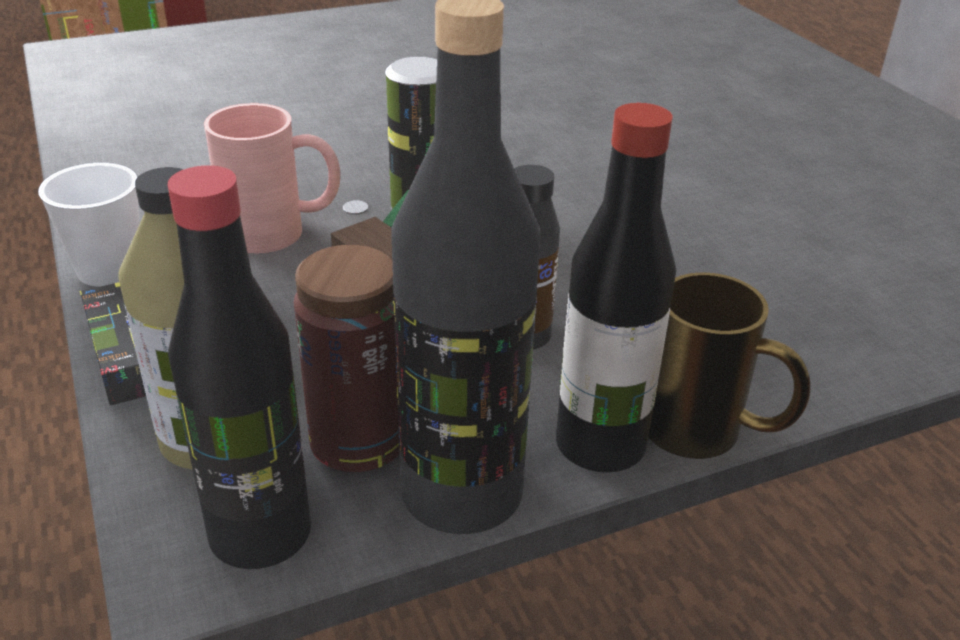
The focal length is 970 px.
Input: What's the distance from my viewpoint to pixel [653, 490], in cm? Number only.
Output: 60.8
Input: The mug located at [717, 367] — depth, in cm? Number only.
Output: 58.5
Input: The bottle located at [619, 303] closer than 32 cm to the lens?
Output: nope
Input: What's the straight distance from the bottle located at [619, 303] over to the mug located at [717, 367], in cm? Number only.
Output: 8.7
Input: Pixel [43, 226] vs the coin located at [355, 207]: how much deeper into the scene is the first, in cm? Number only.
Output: 160.2
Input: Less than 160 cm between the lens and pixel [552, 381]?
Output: yep
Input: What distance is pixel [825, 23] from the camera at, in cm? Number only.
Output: 384.1
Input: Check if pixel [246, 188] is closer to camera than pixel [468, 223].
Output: nope
